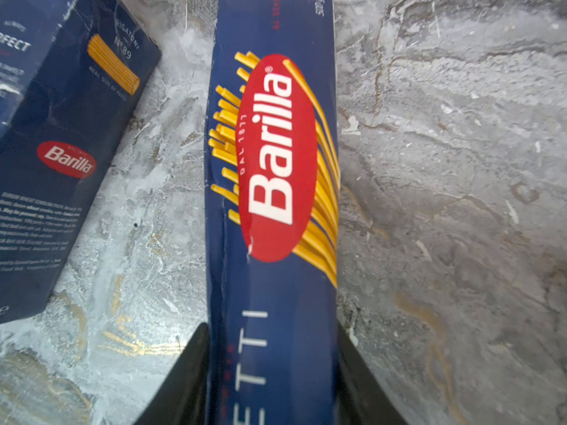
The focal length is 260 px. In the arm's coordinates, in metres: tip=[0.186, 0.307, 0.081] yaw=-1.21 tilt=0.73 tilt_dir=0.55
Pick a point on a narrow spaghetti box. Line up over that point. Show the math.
Narrow spaghetti box: at (271, 200)
Going straight down, the gripper lands at: (259, 335)
Offset right in the image ~ 0.007 m
Offset up in the image ~ 0.043 m
Image right, in the arm's axes = (cos(yaw), sin(yaw)) = (cos(-1.21), sin(-1.21)) = (0.353, -0.936)
Image up, in the arm's axes = (-sin(yaw), cos(yaw)) = (0.936, 0.353)
Move = offset right * image right + offset up * image up = 0.007 * (0.353, -0.936) + 0.043 * (0.936, 0.353) = (0.043, 0.009) m
New position = tip + move = (0.186, 0.307) + (0.043, 0.009) = (0.229, 0.316) m
Length of the move = sqrt(0.043**2 + 0.009**2) = 0.044 m
Already lined up (within 0.02 m)? 0.044 >= 0.02, so no
